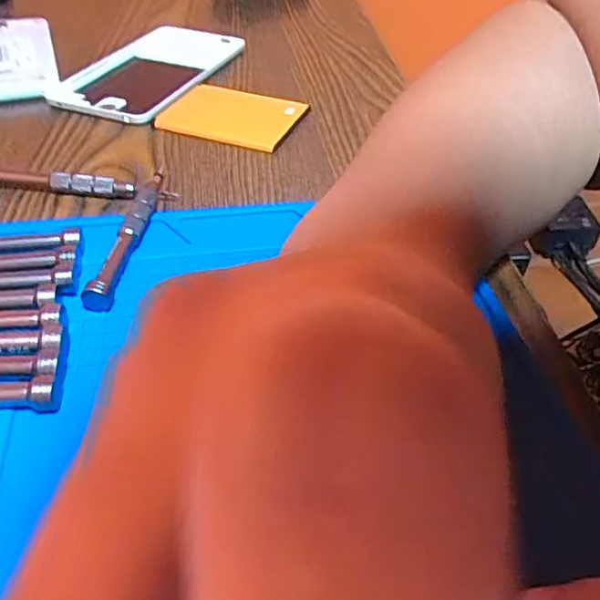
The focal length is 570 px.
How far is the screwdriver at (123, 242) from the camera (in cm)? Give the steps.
Edges: (163, 170), (96, 294)
Real size across the view ≈ 6.4 cm
Size in the image = √((163 - 96)² + (294 - 170)²) = 141 px
Depth = focal length · real size / size in the image = 570 · 6.4 / 141 = 25.9 cm
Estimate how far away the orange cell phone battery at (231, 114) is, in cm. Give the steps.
Edges: (154, 126), (309, 107)
Real size across the view ≈ 9.9 cm
Size in the image = √((309 - 154)² + (126 - 107)²) = 156 px
Depth = focal length · real size / size in the image = 570 · 9.9 / 156 = 36.2 cm
